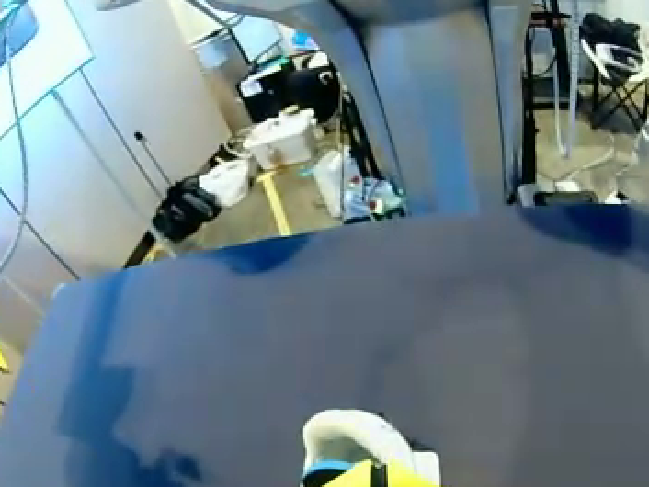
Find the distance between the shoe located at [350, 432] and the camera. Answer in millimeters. Around 197 mm.
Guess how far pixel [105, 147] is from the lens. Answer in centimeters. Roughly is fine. Roughly 202 cm from the viewpoint.
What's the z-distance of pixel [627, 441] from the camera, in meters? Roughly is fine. Pixel [627, 441] sits about 0.21 m away.
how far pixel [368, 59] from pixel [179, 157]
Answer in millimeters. It comes to 2143 mm.
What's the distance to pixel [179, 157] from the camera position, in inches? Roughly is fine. Depth: 99 in.
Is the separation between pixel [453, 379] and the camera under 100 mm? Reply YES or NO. NO.
